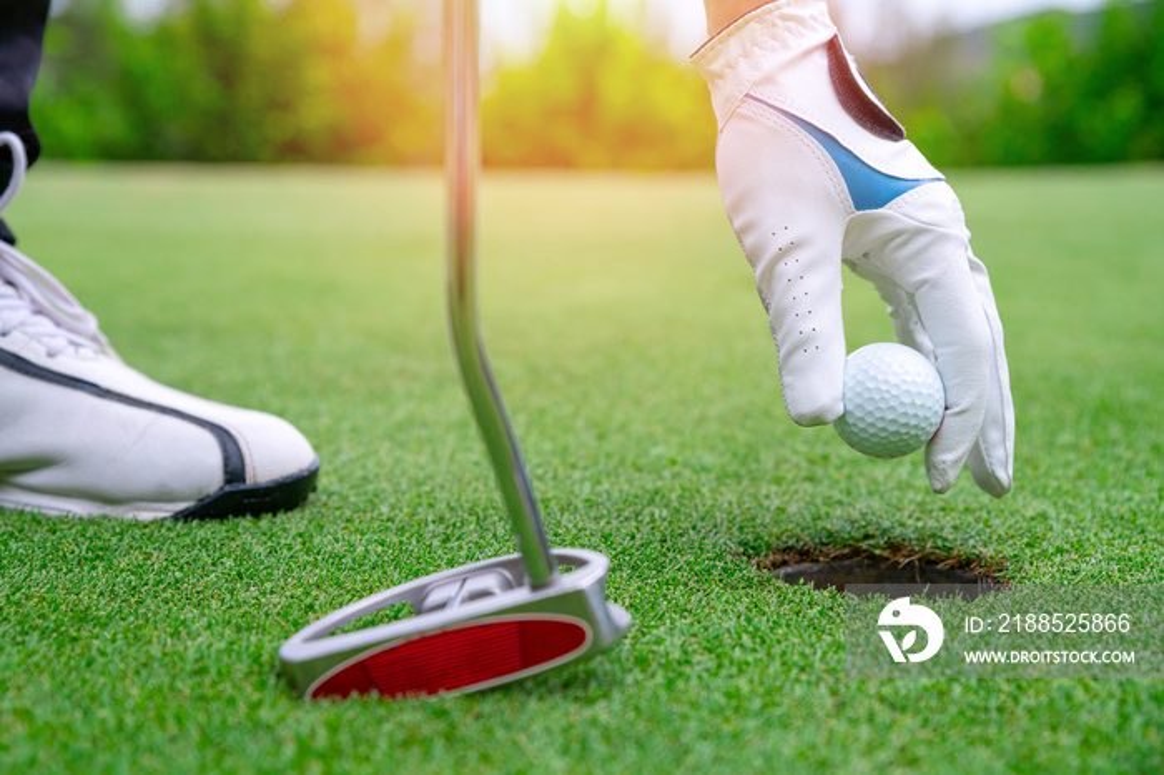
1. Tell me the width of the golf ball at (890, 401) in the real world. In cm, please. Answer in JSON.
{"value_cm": 4.3}
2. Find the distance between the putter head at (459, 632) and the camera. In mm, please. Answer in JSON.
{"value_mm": 466}
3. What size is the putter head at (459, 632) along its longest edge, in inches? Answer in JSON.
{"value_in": 4.2}
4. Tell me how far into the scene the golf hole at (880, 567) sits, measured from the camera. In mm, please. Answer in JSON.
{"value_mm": 615}
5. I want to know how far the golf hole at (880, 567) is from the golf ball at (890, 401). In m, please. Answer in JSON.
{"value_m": 0.080}
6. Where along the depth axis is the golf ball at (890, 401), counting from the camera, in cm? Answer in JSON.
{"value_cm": 57.3}
